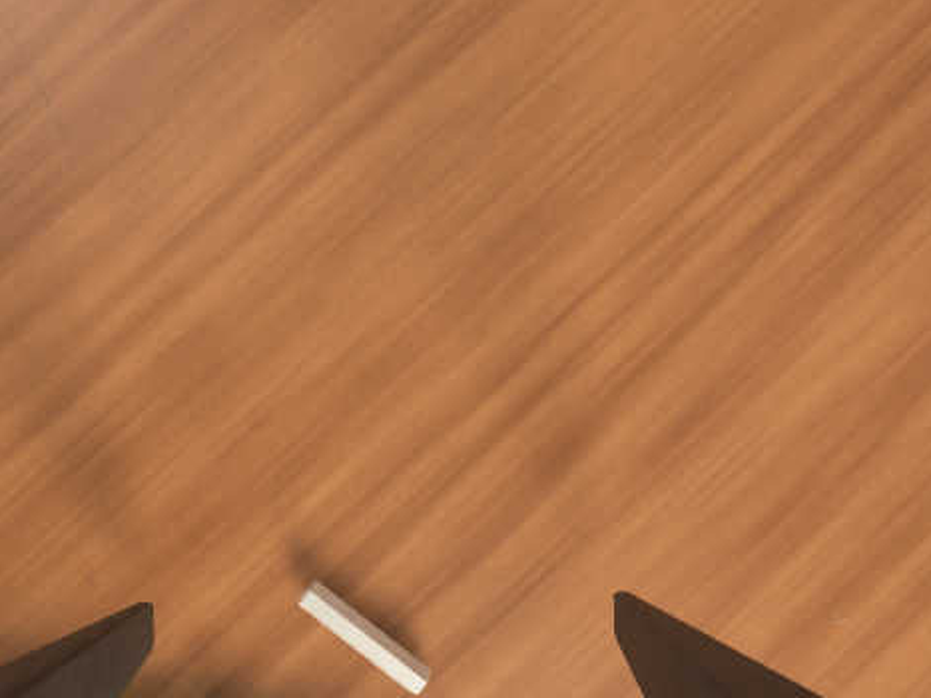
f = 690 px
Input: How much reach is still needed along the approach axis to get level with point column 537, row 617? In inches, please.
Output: Approx. 0.4 in.
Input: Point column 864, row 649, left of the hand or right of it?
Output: Right, I think.
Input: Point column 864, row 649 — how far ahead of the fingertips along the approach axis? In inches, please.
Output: That'd be 0.4 in.
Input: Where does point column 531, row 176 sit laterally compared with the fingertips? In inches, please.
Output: Around 1.2 in right.
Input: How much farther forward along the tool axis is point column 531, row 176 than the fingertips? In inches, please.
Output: Approx. 0.5 in.
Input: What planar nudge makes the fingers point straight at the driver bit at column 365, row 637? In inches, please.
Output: Go 0.2 in left and 0.2 in down.
